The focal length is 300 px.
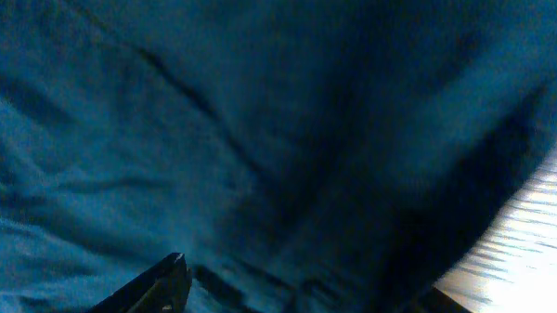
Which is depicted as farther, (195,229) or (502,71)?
(195,229)

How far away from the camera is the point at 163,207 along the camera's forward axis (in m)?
0.116

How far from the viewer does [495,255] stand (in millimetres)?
81

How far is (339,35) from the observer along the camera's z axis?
0.084 m

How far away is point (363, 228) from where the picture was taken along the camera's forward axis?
0.302 ft

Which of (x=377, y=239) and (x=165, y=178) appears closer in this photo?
(x=377, y=239)

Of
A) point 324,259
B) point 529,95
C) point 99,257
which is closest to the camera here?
point 529,95

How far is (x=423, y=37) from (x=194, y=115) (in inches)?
2.90

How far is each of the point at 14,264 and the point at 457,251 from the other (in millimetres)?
186

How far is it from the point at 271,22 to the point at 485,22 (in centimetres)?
5.5

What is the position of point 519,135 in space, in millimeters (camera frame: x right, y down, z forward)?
(60, -5, 75)

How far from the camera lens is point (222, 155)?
0.104 m

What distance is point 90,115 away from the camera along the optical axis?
0.392 feet

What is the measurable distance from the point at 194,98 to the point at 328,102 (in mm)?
46

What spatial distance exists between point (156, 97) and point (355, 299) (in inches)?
3.80

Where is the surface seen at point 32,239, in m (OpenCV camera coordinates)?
(-0.113, 0.038, 0.137)

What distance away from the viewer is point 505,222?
7.9 centimetres

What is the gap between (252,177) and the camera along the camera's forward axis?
10.1 cm

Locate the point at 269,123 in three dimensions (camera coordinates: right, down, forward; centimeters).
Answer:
(-0.3, -1.1, 9.6)

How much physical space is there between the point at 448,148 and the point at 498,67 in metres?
0.022

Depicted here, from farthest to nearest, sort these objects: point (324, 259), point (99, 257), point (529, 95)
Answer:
point (99, 257) → point (324, 259) → point (529, 95)

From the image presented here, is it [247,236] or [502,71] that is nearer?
[502,71]

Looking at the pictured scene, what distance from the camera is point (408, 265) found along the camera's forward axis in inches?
3.54
